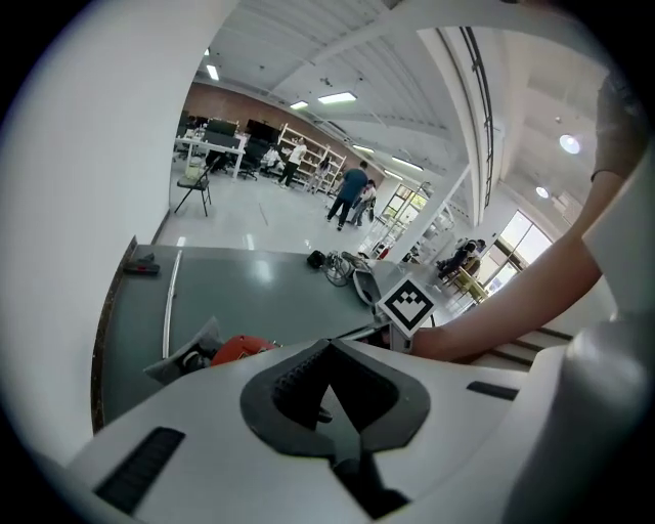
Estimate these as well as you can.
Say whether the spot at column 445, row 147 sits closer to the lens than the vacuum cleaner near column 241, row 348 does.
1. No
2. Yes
1. No
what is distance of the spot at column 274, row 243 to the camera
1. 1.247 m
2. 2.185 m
2. 2.185 m
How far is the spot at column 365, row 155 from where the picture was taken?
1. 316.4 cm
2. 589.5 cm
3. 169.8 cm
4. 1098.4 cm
2. 589.5 cm
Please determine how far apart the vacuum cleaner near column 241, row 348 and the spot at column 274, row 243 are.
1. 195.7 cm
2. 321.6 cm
1. 195.7 cm
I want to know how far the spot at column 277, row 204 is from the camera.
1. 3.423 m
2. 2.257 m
1. 3.423 m
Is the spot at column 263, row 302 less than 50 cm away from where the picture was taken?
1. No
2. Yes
1. No
